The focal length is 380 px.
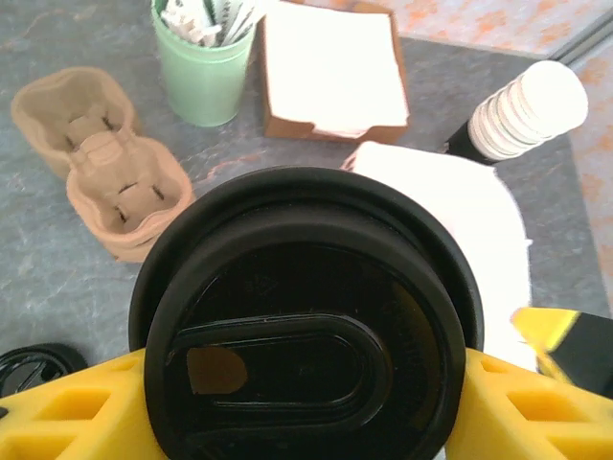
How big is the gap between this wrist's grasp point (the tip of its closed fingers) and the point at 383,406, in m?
0.02

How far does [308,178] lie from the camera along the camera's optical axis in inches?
3.40

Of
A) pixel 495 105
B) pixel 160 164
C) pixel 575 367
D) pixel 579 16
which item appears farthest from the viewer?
pixel 579 16

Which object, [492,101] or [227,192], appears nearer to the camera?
[227,192]

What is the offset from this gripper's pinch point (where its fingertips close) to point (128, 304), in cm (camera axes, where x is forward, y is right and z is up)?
(35.3, -20.7, -5.3)

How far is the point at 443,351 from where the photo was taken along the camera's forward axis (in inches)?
3.15

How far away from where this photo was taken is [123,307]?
1.455 feet

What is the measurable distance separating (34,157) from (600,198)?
921 mm

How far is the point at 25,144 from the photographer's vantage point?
1.509ft

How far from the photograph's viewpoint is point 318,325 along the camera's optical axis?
8.2 cm

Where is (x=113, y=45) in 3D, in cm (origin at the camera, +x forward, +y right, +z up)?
(52.0, -26.3, 25.8)

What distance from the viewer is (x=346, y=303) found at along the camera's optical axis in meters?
0.08

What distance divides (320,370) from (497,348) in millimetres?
235

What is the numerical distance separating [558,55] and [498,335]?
29.43 inches

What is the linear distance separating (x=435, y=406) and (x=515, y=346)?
0.759 feet

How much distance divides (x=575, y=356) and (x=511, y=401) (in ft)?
0.73

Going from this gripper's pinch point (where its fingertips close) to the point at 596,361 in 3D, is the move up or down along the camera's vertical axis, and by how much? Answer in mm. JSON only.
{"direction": "down", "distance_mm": 47}

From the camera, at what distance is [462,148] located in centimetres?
54.7

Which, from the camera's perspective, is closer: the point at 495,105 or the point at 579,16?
the point at 495,105

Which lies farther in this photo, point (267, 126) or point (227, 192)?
point (267, 126)

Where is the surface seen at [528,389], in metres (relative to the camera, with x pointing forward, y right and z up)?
(0.071, 0.043, -0.030)

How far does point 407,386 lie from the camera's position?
0.09 metres

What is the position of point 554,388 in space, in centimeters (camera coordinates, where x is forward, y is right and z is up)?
(7.1, 4.8, -3.0)

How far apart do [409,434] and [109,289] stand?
0.44 m

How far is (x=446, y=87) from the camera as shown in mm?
655

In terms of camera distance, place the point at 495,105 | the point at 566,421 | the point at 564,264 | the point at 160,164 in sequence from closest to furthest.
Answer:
1. the point at 566,421
2. the point at 160,164
3. the point at 495,105
4. the point at 564,264

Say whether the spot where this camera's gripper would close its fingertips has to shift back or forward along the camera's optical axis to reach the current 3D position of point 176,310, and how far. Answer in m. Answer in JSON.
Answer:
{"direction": "back", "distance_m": 0.019}
